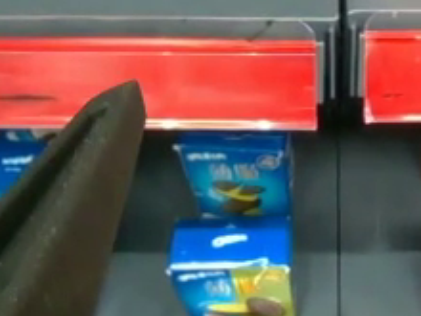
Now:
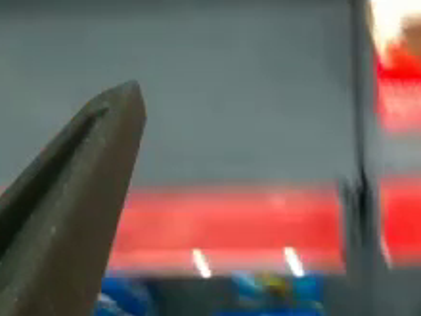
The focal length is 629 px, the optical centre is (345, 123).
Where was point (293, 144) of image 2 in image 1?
out of view
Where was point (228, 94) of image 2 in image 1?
out of view
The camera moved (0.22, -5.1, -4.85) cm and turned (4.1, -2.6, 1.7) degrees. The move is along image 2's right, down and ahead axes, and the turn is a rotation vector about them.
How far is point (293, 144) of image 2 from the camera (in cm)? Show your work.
Same point in image 1: out of view, so can't triangulate
Depth by eye ≈ 33.6 cm
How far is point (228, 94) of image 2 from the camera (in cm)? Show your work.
Same point in image 1: out of view, so can't triangulate
Depth by eye ≈ 36.1 cm
